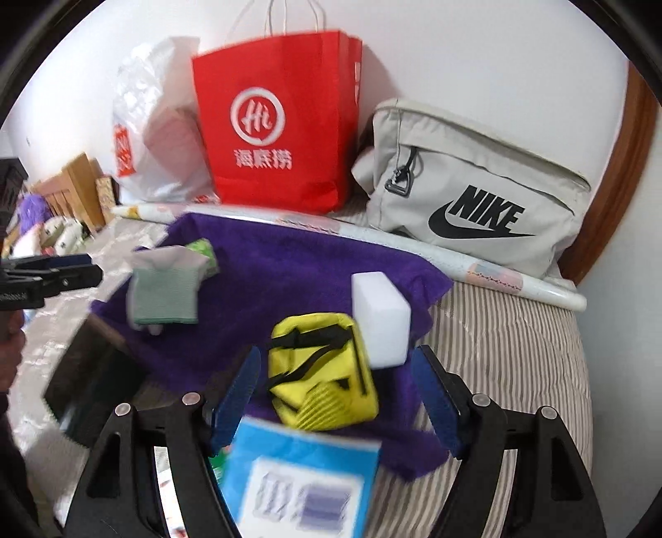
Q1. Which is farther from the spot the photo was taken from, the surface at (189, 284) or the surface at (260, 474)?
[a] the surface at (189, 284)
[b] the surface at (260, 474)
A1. a

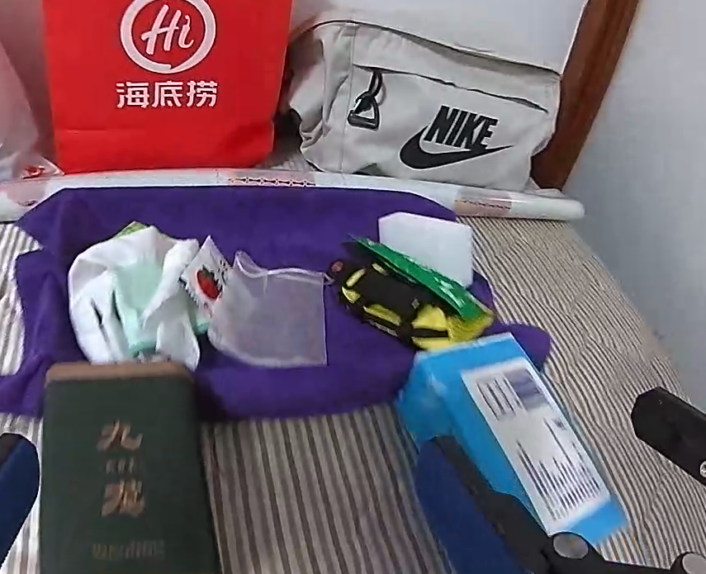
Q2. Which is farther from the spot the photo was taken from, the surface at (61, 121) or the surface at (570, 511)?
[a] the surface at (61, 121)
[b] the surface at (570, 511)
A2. a

